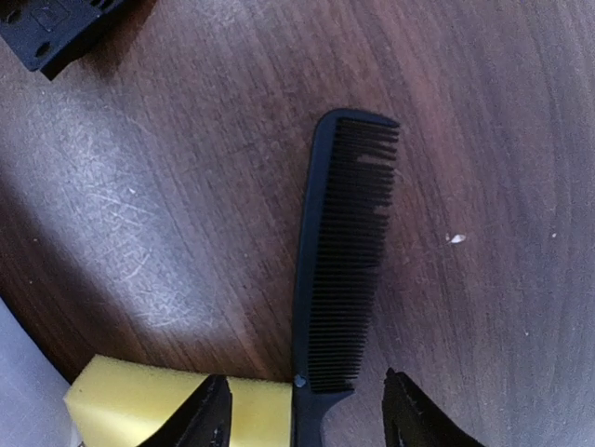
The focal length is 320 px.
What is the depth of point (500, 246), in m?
0.106
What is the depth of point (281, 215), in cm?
9.9
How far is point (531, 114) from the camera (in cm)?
9.4
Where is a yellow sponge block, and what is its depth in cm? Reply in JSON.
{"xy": [121, 400], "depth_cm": 8.9}
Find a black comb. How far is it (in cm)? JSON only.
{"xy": [351, 172], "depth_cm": 9.6}
